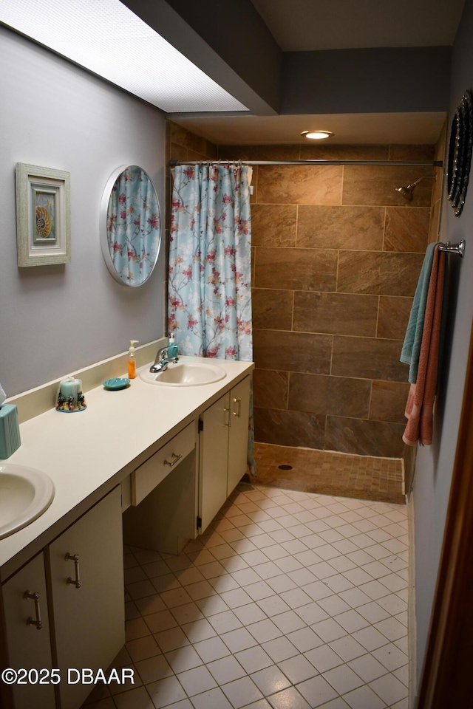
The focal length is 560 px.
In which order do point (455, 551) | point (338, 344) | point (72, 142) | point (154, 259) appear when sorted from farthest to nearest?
point (338, 344)
point (154, 259)
point (72, 142)
point (455, 551)

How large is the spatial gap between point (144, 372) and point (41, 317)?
2.60 feet

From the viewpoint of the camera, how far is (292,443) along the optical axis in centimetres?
404

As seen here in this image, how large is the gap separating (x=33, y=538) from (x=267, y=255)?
284 cm

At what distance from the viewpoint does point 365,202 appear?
360cm

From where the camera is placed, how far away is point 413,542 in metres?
2.65

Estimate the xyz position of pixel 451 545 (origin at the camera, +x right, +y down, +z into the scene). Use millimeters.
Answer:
(495, 440, 1295)

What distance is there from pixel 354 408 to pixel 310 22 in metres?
2.39

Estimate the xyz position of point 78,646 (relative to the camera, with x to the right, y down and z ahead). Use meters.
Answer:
(-0.44, 0.82, 1.57)

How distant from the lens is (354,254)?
3676 mm

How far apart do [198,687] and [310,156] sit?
307 centimetres

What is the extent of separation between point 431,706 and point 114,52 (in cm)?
226

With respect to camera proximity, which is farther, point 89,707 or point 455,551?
point 89,707

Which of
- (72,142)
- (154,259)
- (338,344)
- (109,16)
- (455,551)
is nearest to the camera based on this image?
(455,551)

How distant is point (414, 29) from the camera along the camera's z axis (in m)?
2.36

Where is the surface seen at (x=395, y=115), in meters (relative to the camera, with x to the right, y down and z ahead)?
(0.77, -1.16, 2.73)

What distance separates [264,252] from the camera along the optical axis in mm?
3844

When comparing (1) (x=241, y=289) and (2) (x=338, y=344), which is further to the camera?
(2) (x=338, y=344)

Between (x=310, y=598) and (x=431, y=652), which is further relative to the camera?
(x=310, y=598)

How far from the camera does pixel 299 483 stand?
340 cm

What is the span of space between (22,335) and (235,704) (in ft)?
4.73

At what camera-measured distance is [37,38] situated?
190cm

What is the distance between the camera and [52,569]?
1.42 m
